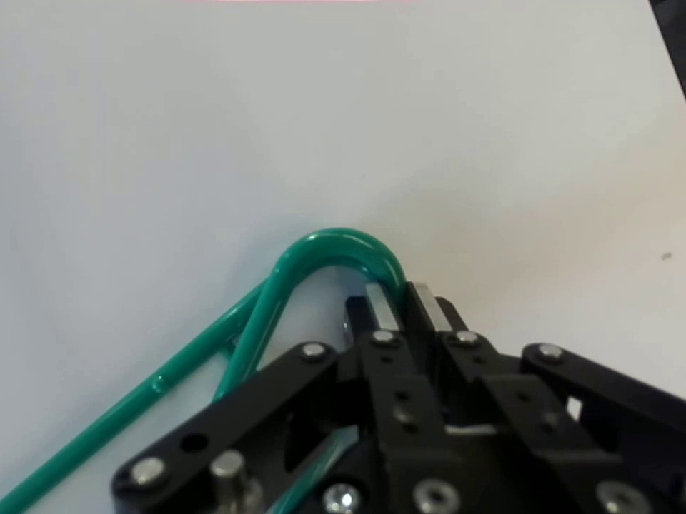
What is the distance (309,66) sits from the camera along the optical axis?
0.167 metres

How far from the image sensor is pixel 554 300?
0.590ft

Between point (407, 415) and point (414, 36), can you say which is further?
point (414, 36)

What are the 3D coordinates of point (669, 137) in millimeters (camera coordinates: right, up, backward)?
(110, 41, -177)

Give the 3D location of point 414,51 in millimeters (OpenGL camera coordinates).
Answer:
(24, 70, -168)

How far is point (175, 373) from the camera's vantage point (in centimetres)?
17.2

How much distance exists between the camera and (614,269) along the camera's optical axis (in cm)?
18.0

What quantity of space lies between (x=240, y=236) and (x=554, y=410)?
113 millimetres

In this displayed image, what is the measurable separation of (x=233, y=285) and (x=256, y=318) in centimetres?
1.6

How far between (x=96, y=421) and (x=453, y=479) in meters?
0.148

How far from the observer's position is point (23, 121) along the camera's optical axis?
0.163m

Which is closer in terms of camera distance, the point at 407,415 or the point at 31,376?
the point at 407,415

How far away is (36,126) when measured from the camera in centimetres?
16.3

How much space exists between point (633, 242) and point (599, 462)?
4.80 inches

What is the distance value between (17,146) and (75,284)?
5.3cm

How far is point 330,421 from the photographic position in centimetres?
12.1

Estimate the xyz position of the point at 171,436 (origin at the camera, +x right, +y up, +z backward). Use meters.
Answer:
(-0.032, -0.034, -0.090)

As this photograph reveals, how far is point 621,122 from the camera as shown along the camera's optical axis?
17.5cm

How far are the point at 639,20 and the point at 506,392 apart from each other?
5.65 inches

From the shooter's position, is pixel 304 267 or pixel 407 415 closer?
pixel 407 415

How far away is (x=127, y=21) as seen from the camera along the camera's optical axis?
0.162 metres
